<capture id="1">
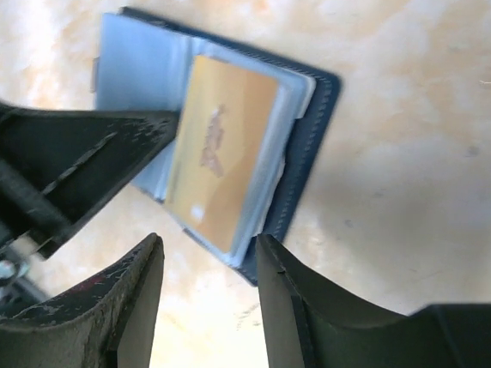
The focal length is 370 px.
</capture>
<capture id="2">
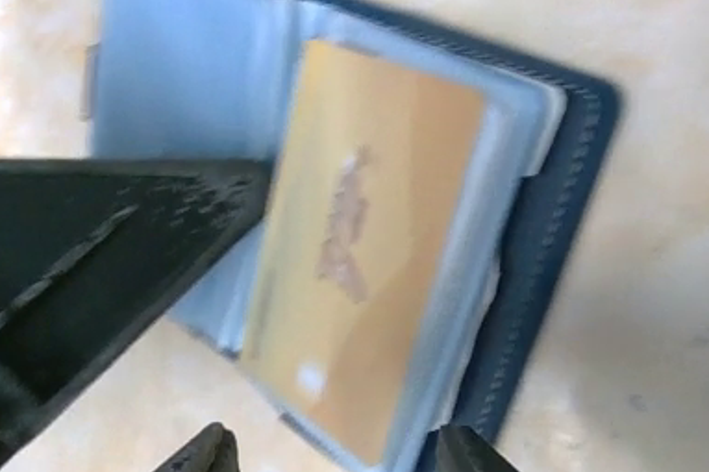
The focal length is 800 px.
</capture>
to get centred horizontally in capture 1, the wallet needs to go right.
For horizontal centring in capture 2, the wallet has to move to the right.
